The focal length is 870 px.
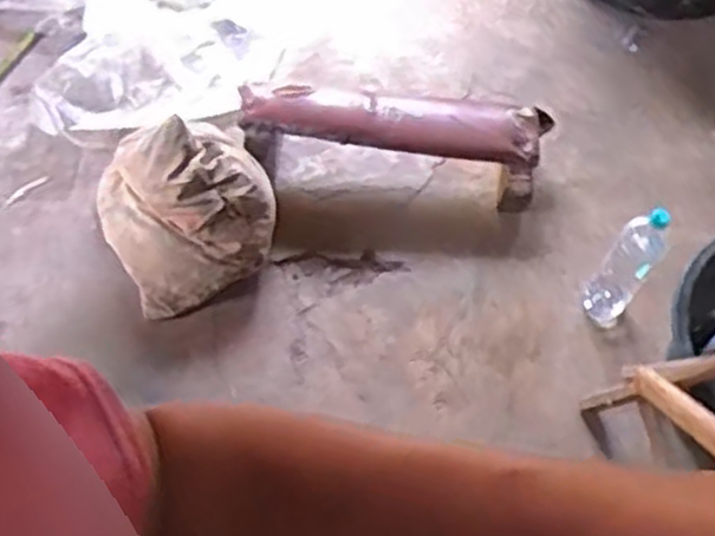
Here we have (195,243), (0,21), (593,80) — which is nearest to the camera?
(195,243)

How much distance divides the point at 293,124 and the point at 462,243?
0.459 meters

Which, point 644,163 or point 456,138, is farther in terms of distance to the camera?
point 644,163

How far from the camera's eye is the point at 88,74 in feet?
5.919

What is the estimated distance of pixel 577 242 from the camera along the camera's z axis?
182.9cm

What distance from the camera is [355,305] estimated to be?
1759mm

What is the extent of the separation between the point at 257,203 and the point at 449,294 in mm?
435

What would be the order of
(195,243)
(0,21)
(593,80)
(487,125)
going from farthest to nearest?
(593,80), (0,21), (487,125), (195,243)

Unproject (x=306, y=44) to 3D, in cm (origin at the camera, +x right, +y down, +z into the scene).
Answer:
(-12.8, -56.5, 219.2)

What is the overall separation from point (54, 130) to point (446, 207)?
0.862m

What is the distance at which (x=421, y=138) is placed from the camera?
1.814 m

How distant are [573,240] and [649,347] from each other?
0.275 meters

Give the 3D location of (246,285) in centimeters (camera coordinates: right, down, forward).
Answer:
(-21.8, 3.4, 171.1)

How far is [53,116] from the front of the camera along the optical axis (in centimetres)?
186.4

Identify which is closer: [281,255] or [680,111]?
[281,255]

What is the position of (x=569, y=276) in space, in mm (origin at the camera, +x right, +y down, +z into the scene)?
(438, 18, 1787)

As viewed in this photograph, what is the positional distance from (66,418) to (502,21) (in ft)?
6.913

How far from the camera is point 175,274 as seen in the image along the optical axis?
1.653 metres

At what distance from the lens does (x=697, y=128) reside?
2.189 meters

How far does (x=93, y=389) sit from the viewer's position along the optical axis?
35.5cm

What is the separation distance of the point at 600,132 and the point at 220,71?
943 millimetres

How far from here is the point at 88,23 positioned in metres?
2.082

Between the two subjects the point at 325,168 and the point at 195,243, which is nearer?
the point at 195,243
